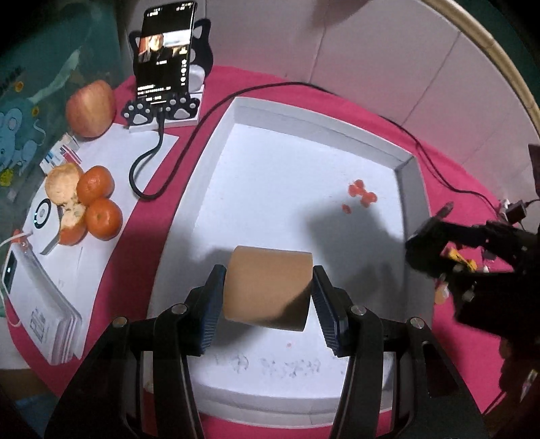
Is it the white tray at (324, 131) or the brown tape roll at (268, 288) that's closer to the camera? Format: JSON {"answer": "brown tape roll"}
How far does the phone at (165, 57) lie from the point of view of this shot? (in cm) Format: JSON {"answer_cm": 17.5}
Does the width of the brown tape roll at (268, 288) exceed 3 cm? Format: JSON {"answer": true}
